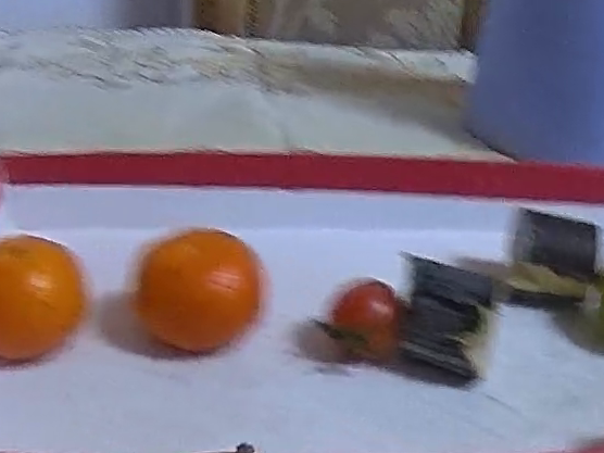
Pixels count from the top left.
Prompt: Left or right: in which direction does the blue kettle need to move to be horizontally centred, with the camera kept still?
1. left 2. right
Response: 1

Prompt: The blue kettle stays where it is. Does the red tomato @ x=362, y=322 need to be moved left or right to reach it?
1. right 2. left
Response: 1

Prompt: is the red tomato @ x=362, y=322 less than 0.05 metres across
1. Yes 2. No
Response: 1

